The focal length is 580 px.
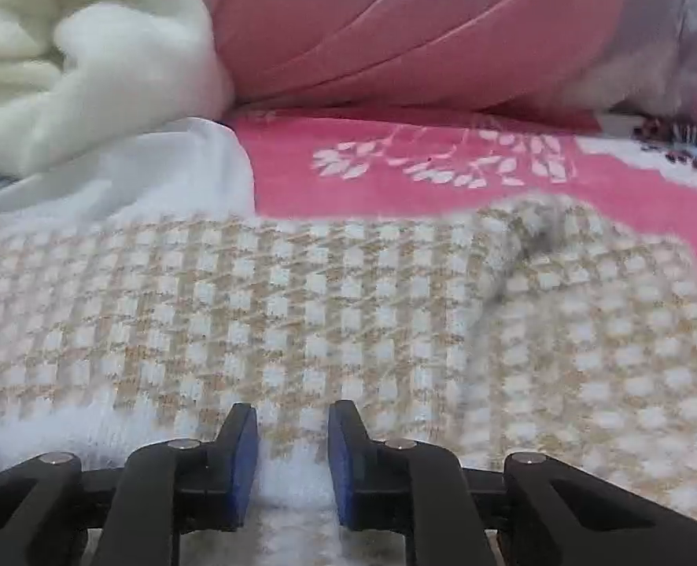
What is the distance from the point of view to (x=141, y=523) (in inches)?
2.69

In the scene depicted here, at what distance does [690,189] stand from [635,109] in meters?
0.19

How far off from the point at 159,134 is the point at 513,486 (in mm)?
271

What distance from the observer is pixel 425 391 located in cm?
15.6

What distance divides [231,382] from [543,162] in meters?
0.24

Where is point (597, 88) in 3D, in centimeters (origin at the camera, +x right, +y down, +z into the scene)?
(21.1, -16.1, 44.6)

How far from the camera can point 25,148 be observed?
10.90 inches

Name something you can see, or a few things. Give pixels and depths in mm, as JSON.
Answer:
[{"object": "rolled cream fleece", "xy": [49, 55], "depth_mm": 301}, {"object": "beige-and-white checked knit sweater", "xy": [300, 308], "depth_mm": 164}]

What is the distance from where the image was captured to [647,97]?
17.67 inches

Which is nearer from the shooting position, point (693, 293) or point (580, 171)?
point (693, 293)

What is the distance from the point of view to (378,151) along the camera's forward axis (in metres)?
0.34

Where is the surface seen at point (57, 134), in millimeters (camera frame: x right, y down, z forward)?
(-154, -79, 280)

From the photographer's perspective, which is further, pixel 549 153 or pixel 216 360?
pixel 549 153

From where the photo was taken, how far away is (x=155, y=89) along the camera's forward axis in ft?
1.03

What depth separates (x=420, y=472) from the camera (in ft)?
0.29

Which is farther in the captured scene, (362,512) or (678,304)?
(678,304)

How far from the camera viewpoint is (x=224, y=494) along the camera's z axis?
8.6cm

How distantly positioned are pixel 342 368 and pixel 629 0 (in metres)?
0.40
